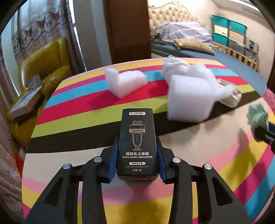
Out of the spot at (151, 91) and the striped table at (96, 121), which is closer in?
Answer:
The striped table at (96, 121) sits closer.
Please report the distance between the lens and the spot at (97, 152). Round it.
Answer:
Approximately 14 cm.
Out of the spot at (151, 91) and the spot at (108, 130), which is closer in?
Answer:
The spot at (108, 130) is the nearer one.
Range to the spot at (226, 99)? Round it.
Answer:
About 17 cm from the camera.
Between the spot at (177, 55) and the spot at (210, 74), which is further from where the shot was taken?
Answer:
I think the spot at (177, 55).
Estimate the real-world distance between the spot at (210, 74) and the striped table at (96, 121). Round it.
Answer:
About 24 cm.
